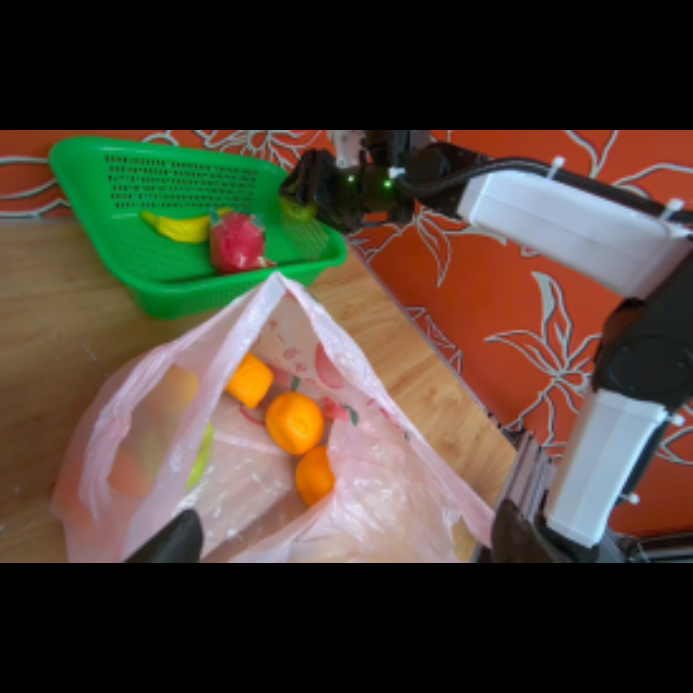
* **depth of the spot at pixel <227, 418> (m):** 0.38
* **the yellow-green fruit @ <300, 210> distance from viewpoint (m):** 0.45
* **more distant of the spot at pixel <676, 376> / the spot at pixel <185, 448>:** spot at pixel <676, 376>
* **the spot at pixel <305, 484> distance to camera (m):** 0.35
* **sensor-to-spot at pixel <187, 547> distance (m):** 0.09
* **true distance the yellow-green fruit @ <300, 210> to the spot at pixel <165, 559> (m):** 0.45
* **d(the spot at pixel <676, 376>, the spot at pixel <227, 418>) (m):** 0.45
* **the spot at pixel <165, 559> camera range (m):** 0.08
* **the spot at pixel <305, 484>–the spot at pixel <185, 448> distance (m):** 0.19
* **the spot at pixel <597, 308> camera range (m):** 0.55
